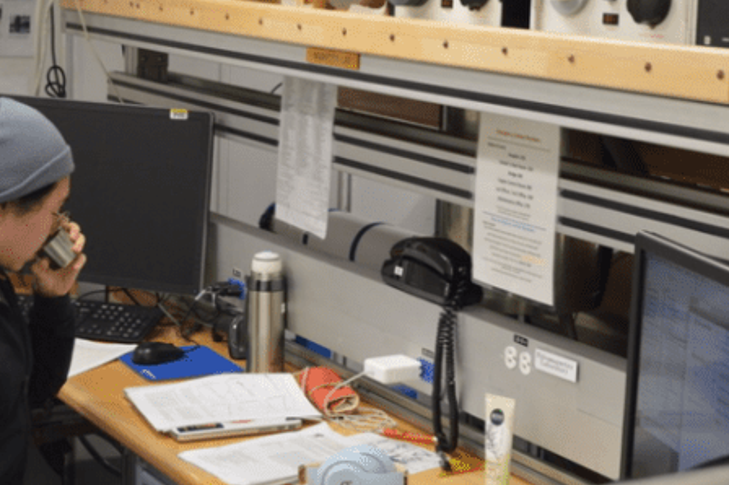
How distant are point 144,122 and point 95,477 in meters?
1.45

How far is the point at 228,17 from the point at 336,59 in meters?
0.39

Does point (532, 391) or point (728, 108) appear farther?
point (532, 391)

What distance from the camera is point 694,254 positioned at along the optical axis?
177 cm

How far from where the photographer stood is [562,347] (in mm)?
2292

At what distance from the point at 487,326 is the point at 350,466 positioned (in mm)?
363

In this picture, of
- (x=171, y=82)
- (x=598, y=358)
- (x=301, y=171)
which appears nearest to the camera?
(x=598, y=358)

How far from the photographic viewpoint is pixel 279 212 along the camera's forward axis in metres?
3.15

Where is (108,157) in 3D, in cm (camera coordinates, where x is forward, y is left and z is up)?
(335, 58, 20)

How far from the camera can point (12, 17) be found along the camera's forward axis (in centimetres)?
469

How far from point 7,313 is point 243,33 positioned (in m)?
0.71

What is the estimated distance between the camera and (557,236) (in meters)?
2.32

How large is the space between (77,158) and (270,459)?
1.14 meters

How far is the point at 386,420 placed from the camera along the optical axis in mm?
2718

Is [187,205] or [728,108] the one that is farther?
[187,205]

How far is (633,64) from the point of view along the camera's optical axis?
70.6 inches

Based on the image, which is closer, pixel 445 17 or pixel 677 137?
pixel 677 137

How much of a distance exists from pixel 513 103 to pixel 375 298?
0.80 m

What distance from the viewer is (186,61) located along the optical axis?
431 cm

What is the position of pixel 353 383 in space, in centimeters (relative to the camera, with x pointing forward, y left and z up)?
(288, 2, -28)

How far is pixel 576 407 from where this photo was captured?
2.27 metres

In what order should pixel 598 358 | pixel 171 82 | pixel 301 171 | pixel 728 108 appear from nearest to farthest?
pixel 728 108
pixel 598 358
pixel 301 171
pixel 171 82

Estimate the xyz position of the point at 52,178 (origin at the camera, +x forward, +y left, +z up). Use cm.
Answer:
(242, 51, 11)
